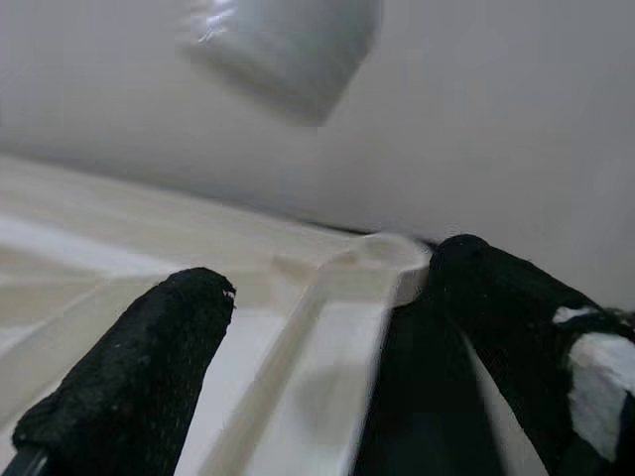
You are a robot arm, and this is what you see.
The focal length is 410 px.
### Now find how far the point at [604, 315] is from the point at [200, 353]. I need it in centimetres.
About 7.1 centimetres.

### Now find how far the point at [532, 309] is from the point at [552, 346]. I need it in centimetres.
About 0.6 centimetres.

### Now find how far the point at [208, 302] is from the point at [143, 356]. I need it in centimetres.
About 2.5 centimetres.

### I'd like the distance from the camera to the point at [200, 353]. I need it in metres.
About 0.081 metres.

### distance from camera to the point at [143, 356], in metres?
About 0.062 metres.

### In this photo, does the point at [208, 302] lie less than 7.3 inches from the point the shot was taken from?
Yes.

